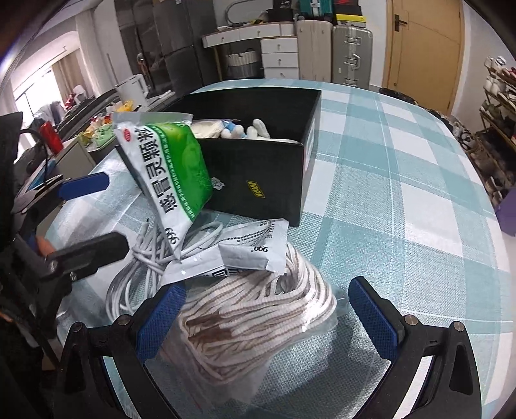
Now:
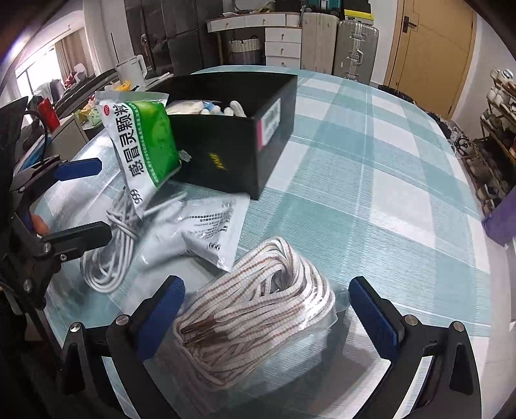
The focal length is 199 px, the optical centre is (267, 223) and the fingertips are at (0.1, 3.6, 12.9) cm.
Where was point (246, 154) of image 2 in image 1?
[289, 181]
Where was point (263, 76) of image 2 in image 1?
[283, 92]
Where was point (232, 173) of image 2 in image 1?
[271, 200]
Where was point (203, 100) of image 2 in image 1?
[222, 119]
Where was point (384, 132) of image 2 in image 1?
[401, 142]
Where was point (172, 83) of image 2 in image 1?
[189, 102]
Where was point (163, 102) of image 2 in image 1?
[187, 123]
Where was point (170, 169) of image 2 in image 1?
[204, 200]
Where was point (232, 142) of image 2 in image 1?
[273, 168]
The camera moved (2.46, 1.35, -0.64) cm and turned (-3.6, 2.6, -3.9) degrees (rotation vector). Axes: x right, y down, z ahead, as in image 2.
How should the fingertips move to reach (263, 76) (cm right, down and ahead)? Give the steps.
Match in image 1: (283, 92)
Lens distortion: too large to triangulate
Depth by eye ≈ 16.8 cm
Right of the camera ≈ -0.5 cm
Down from the camera ≈ -15.6 cm
Offset = (right, down, depth) − fingertips = (-0.5, -15.6, 16.8) − (0.1, 3.6, 12.9) = (-0.6, -19.2, 3.9) cm
Would the fingertips close on that exact spot? no
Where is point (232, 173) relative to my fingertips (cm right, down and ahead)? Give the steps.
Match in image 1: (271, 200)
Lens distortion: small
Without the rotation = (271, 200) rotated by (3.6, -2.6, 3.9) degrees = (264, 187)
Shift in x = 264 − 232 = 32 px
Pixels from centre = 264 − 267 = -3 px
Depth = (focal length × move right − pixels from centre × move ahead) ÷ shift = (199 × 2.46 − (-3) × (-0.64)) ÷ 32 = (489.54 − 1.92) ÷ 32 = 487.62 ÷ 32 = 15.2 cm
Right of the camera ≈ -2.8 cm
Down from the camera ≈ -4.0 cm
Offset = (right, down, depth) − fingertips = (-2.8, -4.0, 15.2) − (0.1, 3.6, 12.9) = (-2.9, -7.6, 2.3) cm
Would the fingertips close on that exact spot? no
